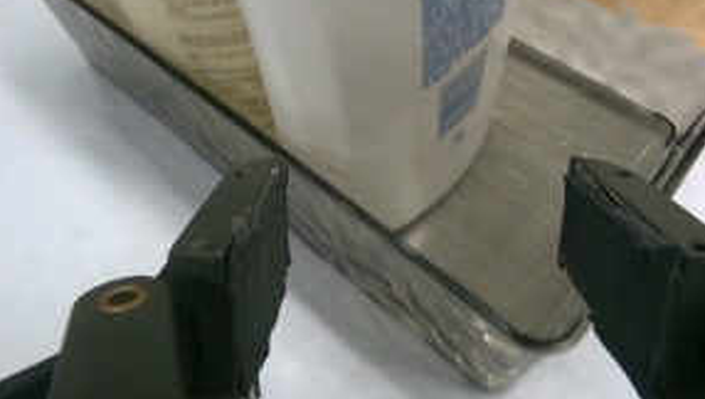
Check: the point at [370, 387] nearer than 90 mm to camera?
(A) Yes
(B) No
B
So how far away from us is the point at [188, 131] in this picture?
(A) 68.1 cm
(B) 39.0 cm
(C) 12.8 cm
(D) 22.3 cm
D
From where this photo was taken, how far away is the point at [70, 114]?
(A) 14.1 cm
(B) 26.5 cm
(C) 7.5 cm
B
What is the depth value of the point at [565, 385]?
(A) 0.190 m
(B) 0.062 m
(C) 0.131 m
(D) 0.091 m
A
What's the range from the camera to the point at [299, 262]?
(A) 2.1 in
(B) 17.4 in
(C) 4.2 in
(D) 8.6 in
D
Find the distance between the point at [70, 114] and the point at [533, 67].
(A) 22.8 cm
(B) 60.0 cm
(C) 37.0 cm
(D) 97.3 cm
A
